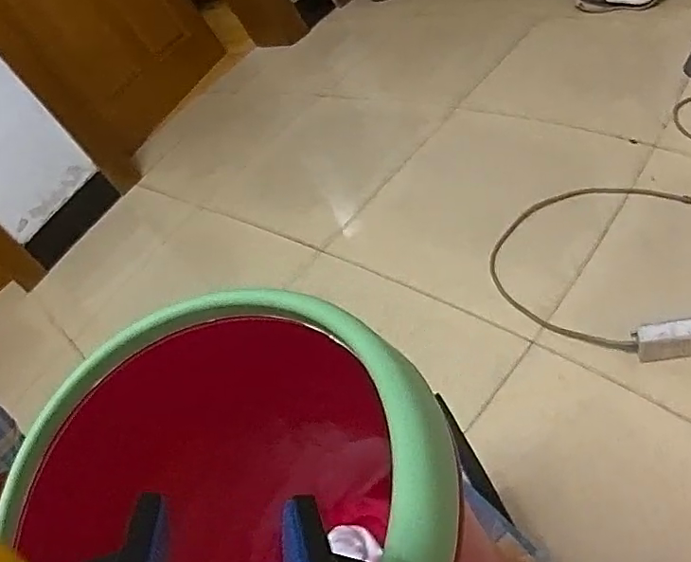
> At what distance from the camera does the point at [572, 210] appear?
Looks like 966 millimeters.
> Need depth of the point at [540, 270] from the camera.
The point at [540, 270] sits about 912 millimeters away.
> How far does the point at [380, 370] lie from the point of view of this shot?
197 millimeters or so.
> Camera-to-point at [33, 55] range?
The point at [33, 55] sits about 1526 millimeters away.
